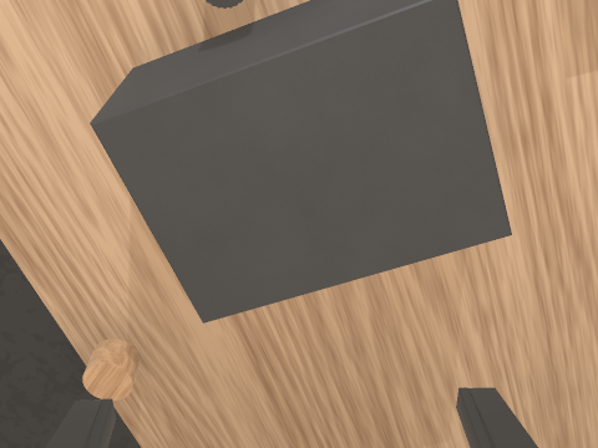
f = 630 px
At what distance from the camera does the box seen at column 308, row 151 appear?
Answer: 0.232 m
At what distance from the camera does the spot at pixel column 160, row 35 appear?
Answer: 0.278 m
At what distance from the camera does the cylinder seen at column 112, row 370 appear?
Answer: 0.352 m
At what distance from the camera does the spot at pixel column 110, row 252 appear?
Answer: 0.336 m
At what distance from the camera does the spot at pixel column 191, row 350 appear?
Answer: 0.371 m
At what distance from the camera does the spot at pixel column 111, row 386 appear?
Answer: 0.358 m
